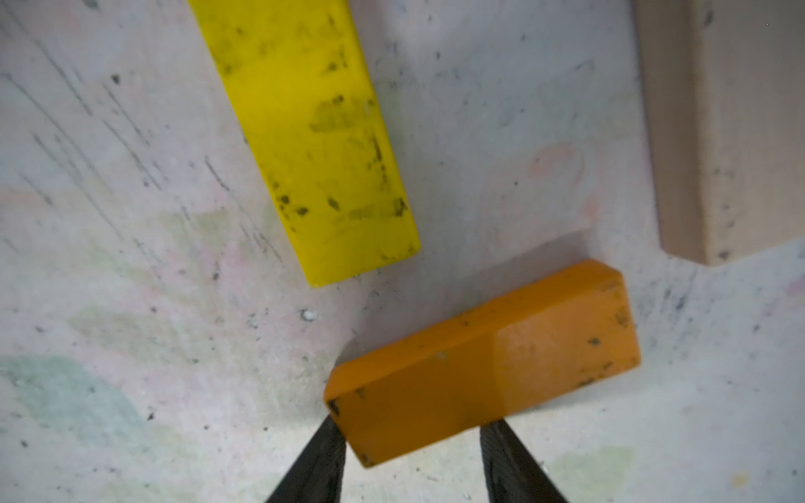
### If I want the fingers aimed exactly at the orange block at <479, 365>, how do I shift them without going forward?
A) 1.9 cm to the right, then 3.2 cm up
B) 1.9 cm to the right, then 3.2 cm down
A)

